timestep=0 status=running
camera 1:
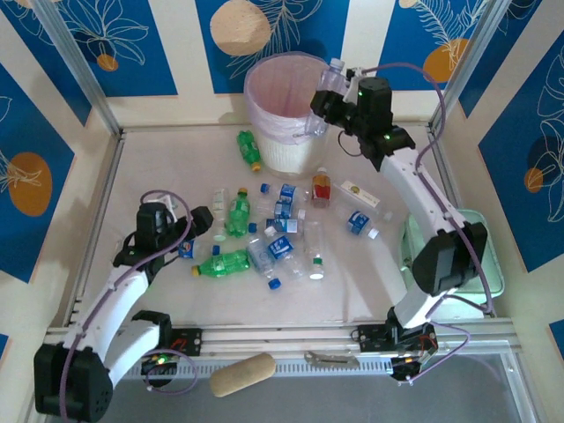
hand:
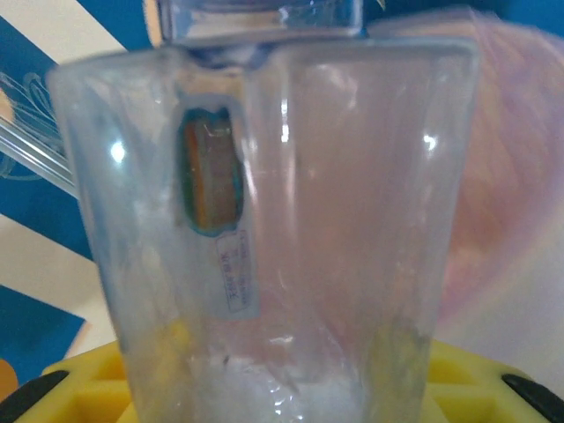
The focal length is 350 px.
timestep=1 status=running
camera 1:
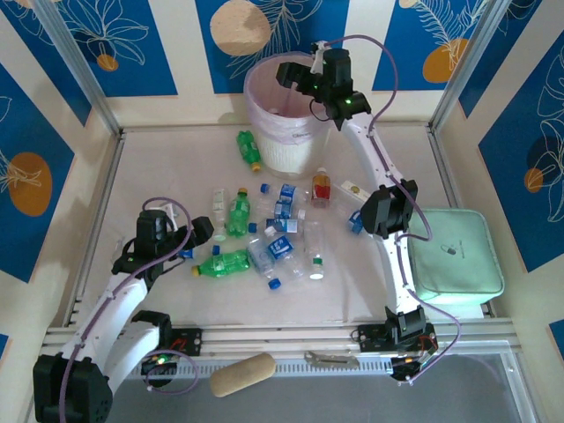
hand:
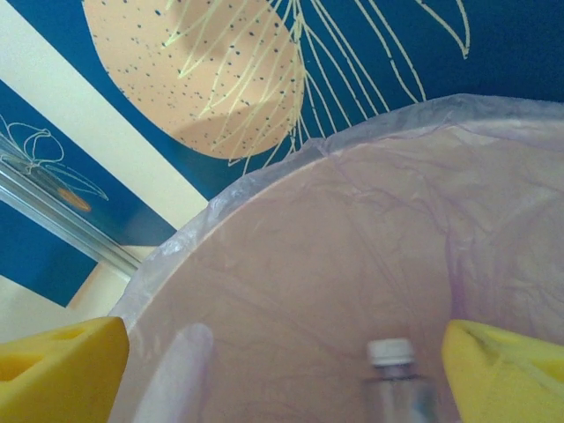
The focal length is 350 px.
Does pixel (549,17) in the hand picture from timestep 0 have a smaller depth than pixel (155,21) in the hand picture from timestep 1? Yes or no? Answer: no
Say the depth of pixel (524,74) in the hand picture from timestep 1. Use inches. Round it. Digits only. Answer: 6
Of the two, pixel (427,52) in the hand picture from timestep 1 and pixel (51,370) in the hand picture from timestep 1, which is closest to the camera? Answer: pixel (51,370) in the hand picture from timestep 1
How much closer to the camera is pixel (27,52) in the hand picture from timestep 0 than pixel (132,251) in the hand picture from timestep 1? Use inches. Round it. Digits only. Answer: 9
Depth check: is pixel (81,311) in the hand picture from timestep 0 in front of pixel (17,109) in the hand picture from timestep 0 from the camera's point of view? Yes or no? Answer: no
